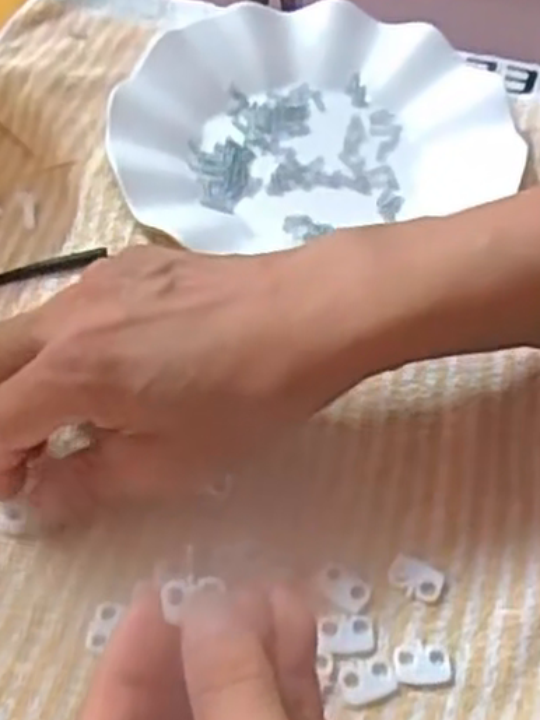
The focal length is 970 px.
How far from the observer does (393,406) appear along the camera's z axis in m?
0.39

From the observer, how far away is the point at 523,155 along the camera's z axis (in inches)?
17.79

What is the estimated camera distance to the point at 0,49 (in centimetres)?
49.9

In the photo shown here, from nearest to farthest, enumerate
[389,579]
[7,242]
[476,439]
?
[389,579] → [476,439] → [7,242]

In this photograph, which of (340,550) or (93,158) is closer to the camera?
(340,550)

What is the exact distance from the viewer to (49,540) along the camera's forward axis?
1.120 feet

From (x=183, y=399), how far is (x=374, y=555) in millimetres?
102

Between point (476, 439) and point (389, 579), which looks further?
point (476, 439)

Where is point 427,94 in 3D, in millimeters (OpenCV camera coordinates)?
(76, -129, 479)

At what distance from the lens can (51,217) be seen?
0.43 metres

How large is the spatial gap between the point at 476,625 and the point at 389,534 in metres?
0.04

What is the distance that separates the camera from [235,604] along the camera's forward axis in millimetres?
273

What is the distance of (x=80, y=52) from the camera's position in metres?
0.50

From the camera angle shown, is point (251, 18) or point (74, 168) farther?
point (251, 18)

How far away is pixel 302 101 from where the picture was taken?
1.576 ft

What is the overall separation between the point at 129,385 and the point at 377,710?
0.13 m

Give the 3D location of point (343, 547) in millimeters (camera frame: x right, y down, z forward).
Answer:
(26, 67, 355)

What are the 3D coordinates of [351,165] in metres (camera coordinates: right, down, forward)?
(0.038, -0.092, 0.462)

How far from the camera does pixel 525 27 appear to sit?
1447 millimetres

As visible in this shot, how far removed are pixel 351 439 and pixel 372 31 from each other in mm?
227

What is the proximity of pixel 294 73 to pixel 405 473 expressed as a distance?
8.76 inches

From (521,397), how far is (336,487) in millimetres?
81

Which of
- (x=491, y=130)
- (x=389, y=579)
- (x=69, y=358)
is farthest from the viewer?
(x=491, y=130)
